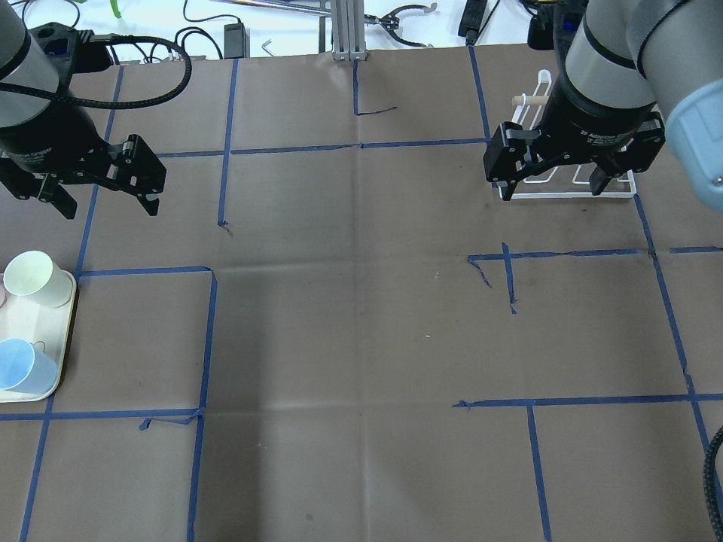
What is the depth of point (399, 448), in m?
0.76
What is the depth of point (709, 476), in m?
0.71
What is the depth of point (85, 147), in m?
0.46
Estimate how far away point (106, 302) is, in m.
0.88
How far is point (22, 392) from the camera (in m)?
0.80
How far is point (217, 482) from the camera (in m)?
0.75
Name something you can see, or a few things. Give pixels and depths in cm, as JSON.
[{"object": "metal grabber tool", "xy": [390, 21], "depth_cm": 120.6}, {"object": "black braided cable", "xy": [710, 478], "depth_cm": 71.4}, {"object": "black power adapter", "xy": [236, 36], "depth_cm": 121.6}, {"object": "aluminium frame post", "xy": [349, 44], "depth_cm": 103.3}, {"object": "cream plastic tray", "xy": [15, 353], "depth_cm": 80.2}]
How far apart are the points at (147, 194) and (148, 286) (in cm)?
39.2
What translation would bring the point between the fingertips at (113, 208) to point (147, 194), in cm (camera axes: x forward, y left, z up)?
-3.6, -5.0, 1.0
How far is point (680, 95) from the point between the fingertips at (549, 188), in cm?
29.4
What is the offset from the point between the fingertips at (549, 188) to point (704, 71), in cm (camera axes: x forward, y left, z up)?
-30.1, 4.1, 0.9
